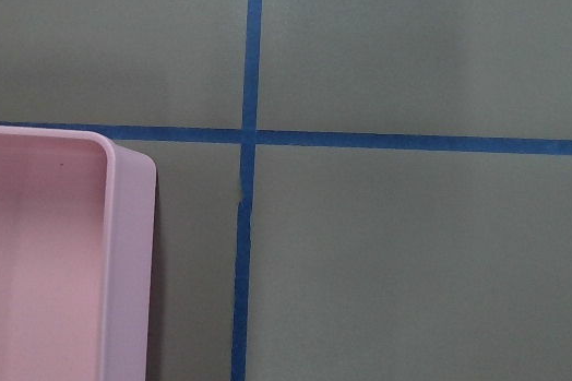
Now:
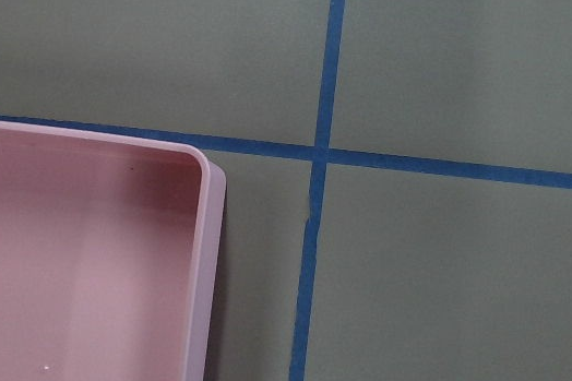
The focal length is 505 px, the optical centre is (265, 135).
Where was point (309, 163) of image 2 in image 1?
[238, 146]
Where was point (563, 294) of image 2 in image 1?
[495, 257]
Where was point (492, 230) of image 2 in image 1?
[421, 200]
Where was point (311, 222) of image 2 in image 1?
[244, 204]
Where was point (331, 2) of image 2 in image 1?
out of view
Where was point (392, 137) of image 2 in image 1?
[318, 114]
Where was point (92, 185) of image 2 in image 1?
[23, 183]
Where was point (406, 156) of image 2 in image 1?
[333, 133]
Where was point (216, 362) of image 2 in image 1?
[158, 352]
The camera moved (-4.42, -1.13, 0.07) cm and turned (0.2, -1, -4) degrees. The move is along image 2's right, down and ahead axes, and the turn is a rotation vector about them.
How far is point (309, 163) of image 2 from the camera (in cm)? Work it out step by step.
In image 1: (238, 146)
Lens distortion: small
Corrected for the turn = (238, 146) rotated by (-0.2, 1, 4) degrees = (246, 146)
Disparity in x = 246 - 309 = -63 px
Pixels from centre = 246 - 265 = -19 px
Depth = (focal length * move right - pixels from centre * move ahead) / disparity = (505 * (-4.42) - (-19) * 0.07) / (-63) = (-2232.1 - (-1.33)) / (-63) = -2230.77 / (-63) = 35.4 cm
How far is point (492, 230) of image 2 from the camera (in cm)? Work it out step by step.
In image 1: (421, 200)
Lens distortion: small
Corrected for the turn = (421, 200) rotated by (-0.2, 1, 4) degrees = (426, 213)
Disparity in x = 426 - 492 = -66 px
Pixels from centre = 426 - 265 = 161 px
Depth = (focal length * move right - pixels from centre * move ahead) / disparity = (505 * (-4.42) - 161 * 0.07) / (-66) = (-2232.1 - 11.27) / (-66) = -2243.37 / (-66) = 34.0 cm
